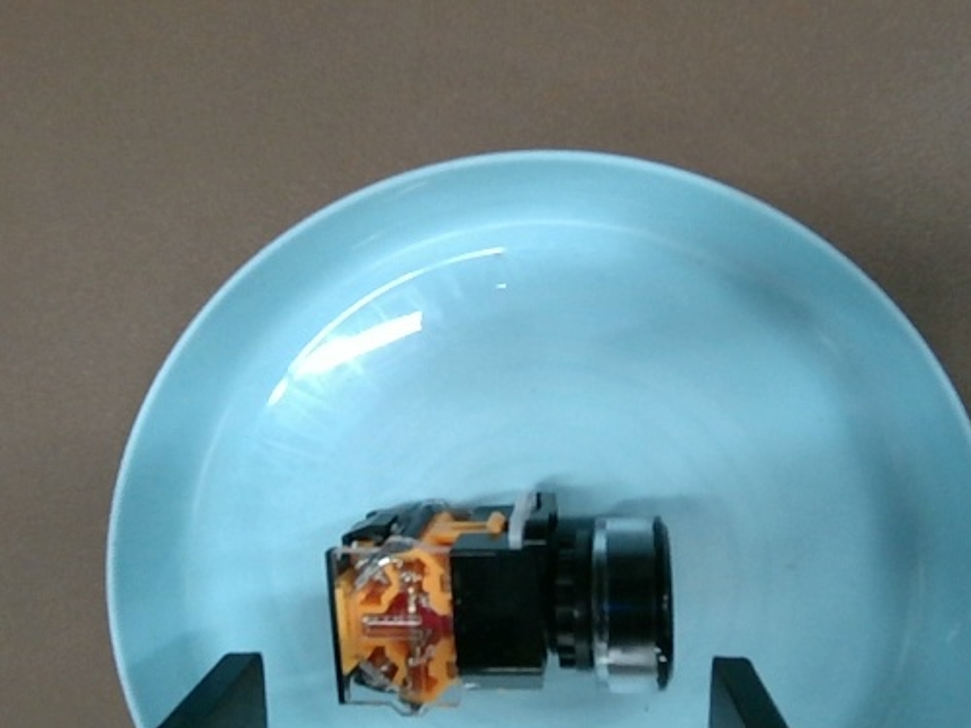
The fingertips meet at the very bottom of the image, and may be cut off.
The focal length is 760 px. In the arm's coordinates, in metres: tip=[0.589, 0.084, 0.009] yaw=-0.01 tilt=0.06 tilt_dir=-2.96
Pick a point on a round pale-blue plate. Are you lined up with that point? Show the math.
Round pale-blue plate: pixel (802, 405)
Spot straight below the gripper: (493, 677)
Offset right in the picture ≈ 0.067 m
Offset up in the picture ≈ 0.064 m
Picture right, in the arm's axes = (cos(yaw), sin(yaw)) = (cos(-0.01), sin(-0.01)) = (1.000, -0.010)
Picture up, in the arm's axes = (-sin(yaw), cos(yaw)) = (0.010, 1.000)
Move = offset right · picture right + offset up · picture up = 0.067 · (1.000, -0.010) + 0.064 · (0.010, 1.000) = (0.068, 0.063) m
Goal = tip + move = (0.589, 0.084) + (0.068, 0.063) = (0.657, 0.147) m
Distance to move = √(0.068² + 0.063²) = 0.093 m
Lined up (within 0.02 m)? 0.093 ≥ 0.02, so no
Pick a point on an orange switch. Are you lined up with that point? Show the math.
Orange switch: pixel (491, 610)
Spot straight below the gripper: (493, 677)
Offset right in the picture ≈ 0.004 m
Offset up in the picture ≈ 0.027 m
Picture right, in the arm's axes = (cos(yaw), sin(yaw)) = (cos(-0.01), sin(-0.01)) = (1.000, -0.010)
Picture up, in the arm's axes = (-sin(yaw), cos(yaw)) = (0.010, 1.000)
Move = offset right · picture right + offset up · picture up = 0.004 · (1.000, -0.010) + 0.027 · (0.010, 1.000) = (0.004, 0.027) m
Goal = tip + move = (0.589, 0.084) + (0.004, 0.027) = (0.593, 0.111) m
Distance to move = √(0.004² + 0.027²) = 0.027 m
Lined up (within 0.02 m)? 0.027 ≥ 0.02, so no
